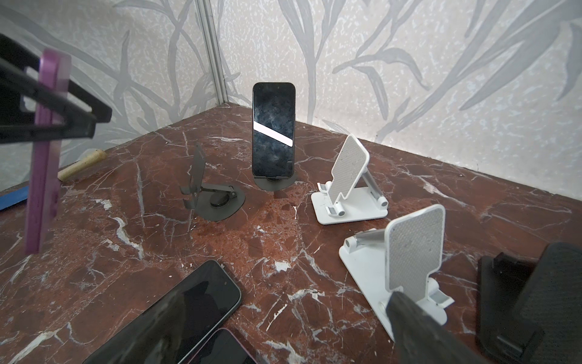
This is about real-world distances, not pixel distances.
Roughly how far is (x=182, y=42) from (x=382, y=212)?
732 millimetres

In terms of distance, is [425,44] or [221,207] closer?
[221,207]

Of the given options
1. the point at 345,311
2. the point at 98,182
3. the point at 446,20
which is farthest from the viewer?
the point at 98,182

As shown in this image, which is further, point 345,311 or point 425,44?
point 425,44

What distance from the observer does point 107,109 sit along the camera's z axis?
195 mm

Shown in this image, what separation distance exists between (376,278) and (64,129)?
0.309 metres

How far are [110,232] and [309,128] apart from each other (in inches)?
18.44

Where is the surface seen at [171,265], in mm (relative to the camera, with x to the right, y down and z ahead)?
(-150, 101, 272)

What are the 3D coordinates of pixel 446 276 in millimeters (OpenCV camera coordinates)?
(195, 105, 246)

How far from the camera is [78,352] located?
203 mm

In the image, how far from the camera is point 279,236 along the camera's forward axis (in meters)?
0.300

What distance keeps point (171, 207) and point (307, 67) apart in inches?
18.17

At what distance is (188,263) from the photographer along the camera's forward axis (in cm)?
27.3

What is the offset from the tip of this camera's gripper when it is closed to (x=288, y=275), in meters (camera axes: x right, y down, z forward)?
(0.004, 0.057, 0.159)

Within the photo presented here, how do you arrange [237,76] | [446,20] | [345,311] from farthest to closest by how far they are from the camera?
[237,76] > [446,20] > [345,311]

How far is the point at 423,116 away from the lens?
0.440 m

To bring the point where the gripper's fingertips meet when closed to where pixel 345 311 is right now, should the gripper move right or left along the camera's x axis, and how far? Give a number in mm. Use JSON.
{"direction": "right", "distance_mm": 65}

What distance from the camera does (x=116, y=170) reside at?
1.462 ft

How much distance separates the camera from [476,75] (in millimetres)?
365

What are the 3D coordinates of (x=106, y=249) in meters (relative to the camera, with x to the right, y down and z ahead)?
(-0.255, 0.089, 0.294)

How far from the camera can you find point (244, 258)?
27.5cm

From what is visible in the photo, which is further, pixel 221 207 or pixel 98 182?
pixel 98 182

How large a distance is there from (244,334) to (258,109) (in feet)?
0.950

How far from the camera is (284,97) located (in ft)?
1.109

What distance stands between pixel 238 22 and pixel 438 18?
0.512 meters

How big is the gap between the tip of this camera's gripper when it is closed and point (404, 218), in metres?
0.126

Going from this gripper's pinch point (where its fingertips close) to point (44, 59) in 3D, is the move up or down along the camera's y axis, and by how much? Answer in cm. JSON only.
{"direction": "up", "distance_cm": 12.2}
